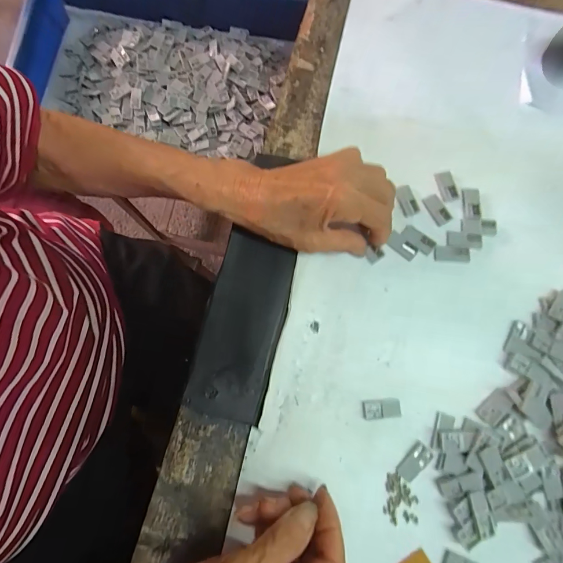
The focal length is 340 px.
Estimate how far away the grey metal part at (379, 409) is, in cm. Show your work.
Opposite edges: (362, 410), (400, 407)
Actual size ≈ 2.9 cm
Size in pixels = sqrt((400 - 362)^2 + (410 - 407)^2) = 38 px
Distance = focal length * actual size / size in pixels = 340 * 2.9 / 38 = 25.9 cm
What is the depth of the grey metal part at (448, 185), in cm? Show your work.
Opposite edges: (441, 172), (451, 201)
Actual size ≈ 2.8 cm
Size in pixels = sqrt((451 - 441)^2 + (201 - 172)^2) = 31 px
Distance = focal length * actual size / size in pixels = 340 * 2.8 / 31 = 30.7 cm
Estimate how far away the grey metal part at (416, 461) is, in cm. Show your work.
Opposite edges: (427, 446), (401, 478)
Actual size ≈ 3.0 cm
Size in pixels = sqrt((427 - 401)^2 + (478 - 446)^2) = 41 px
Distance = focal length * actual size / size in pixels = 340 * 3.0 / 41 = 24.9 cm
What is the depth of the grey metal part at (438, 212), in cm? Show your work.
Opposite edges: (427, 196), (446, 223)
Actual size ≈ 2.9 cm
Size in pixels = sqrt((446 - 427)^2 + (223 - 196)^2) = 33 px
Distance = focal length * actual size / size in pixels = 340 * 2.9 / 33 = 29.9 cm
